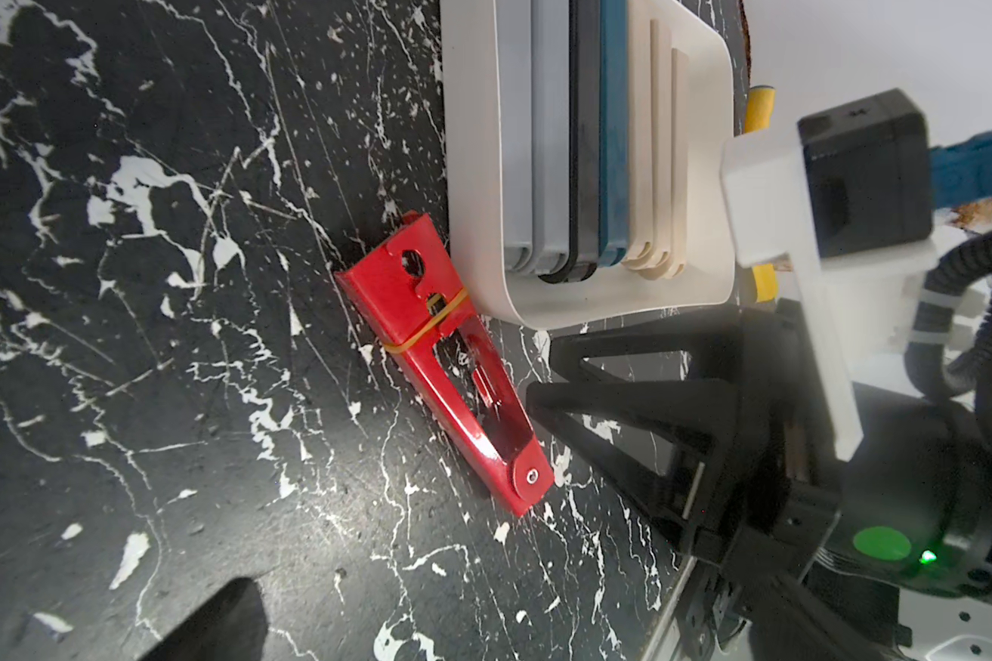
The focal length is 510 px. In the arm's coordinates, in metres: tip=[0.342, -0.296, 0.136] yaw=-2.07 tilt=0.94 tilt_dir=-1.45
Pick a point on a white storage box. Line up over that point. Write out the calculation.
White storage box: pixel (476, 260)
Spot straight below the gripper: (250, 477)
Error right in the image ≈ 0.082 m
Error up in the image ≈ 0.077 m
Image right, in the arm's axes = (cos(yaw), sin(yaw)) = (cos(-2.07), sin(-2.07)) = (-0.479, -0.878)
Image up, in the arm's axes = (-sin(yaw), cos(yaw)) = (0.878, -0.479)
Move = error right × image right + error up × image up = 0.082 × (-0.479, -0.878) + 0.077 × (0.878, -0.479) = (0.028, -0.109) m
New position = tip + move = (0.342, -0.296) + (0.028, -0.109) = (0.370, -0.405) m
Length of the move = √(0.028² + (-0.109)²) = 0.113 m
Already lined up (within 0.02 m)? 0.113 ≥ 0.02, so no
